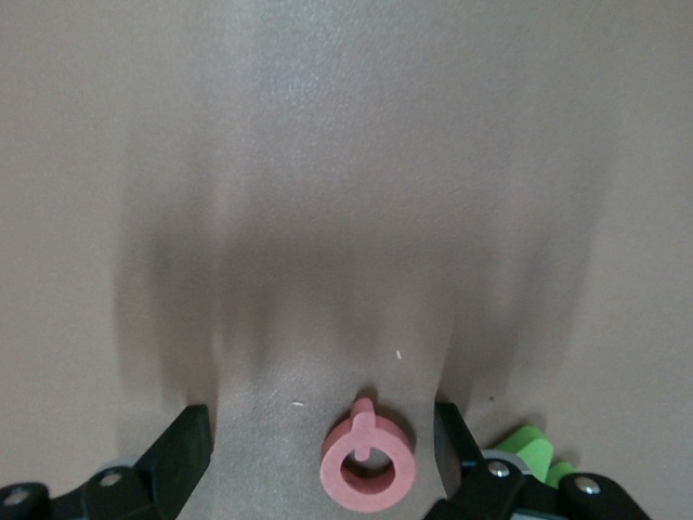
Point [34, 82] — depth? Depth: 12.3 cm.
How far is point [593, 314] from me, looking through this camera? The camera is 14.0 cm from point [593, 314].
Find the distance between point [288, 311] and the camera. Close to 13.8 cm.
Now find how far point [413, 182] is from point [34, 82]. They're about 11.7 cm apart.
Which is farther from the spot the photo was taken from, point [413, 182] or point [437, 486]? It would be point [437, 486].
How far back from the lens is point [604, 24]? About 12.2 cm from the camera.
Please determine how far apart point [622, 269] and point [288, 311] are. I get 11.1 cm.
